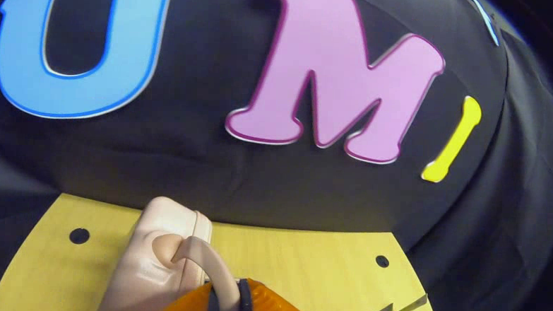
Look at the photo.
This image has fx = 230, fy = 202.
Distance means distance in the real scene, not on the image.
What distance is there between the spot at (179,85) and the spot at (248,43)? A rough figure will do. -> 112 millimetres
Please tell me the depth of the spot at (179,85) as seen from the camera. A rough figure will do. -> 268 millimetres
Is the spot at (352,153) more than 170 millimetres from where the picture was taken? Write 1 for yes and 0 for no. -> 1
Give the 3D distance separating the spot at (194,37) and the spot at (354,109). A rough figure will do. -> 263 millimetres
